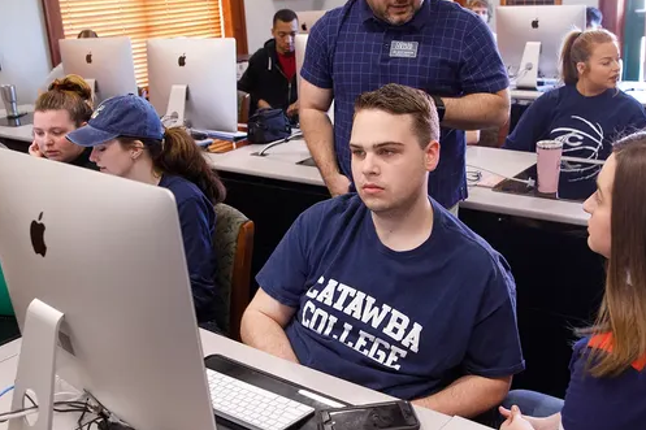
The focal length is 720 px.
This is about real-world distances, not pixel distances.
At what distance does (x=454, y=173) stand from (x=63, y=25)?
355 cm

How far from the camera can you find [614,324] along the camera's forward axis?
106cm

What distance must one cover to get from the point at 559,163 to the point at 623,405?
1.55 metres

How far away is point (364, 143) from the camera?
5.12ft

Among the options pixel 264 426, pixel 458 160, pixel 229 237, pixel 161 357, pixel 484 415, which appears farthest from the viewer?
pixel 458 160

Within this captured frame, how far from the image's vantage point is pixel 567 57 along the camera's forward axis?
2.84 metres

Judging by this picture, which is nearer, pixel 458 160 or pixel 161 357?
pixel 161 357

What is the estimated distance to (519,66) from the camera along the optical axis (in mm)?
4340

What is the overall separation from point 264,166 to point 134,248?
88.6 inches

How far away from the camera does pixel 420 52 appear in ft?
7.67

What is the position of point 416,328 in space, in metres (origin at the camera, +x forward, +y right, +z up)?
(1.45, 0.19, -0.23)

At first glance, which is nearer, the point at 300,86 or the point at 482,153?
the point at 300,86

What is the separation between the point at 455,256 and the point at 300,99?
130 centimetres

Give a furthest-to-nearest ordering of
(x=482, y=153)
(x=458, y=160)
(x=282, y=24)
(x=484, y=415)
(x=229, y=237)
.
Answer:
1. (x=282, y=24)
2. (x=482, y=153)
3. (x=458, y=160)
4. (x=229, y=237)
5. (x=484, y=415)

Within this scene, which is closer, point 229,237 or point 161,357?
point 161,357

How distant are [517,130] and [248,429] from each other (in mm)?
2170

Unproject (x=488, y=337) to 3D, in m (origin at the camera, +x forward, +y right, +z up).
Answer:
(1.43, 0.33, -0.24)

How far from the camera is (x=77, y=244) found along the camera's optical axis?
95cm

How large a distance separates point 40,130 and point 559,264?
1718 mm

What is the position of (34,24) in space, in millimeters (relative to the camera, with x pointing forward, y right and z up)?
(4733, -1880, 1241)

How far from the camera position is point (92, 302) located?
0.96 metres

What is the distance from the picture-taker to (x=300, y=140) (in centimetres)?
360

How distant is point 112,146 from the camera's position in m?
1.96
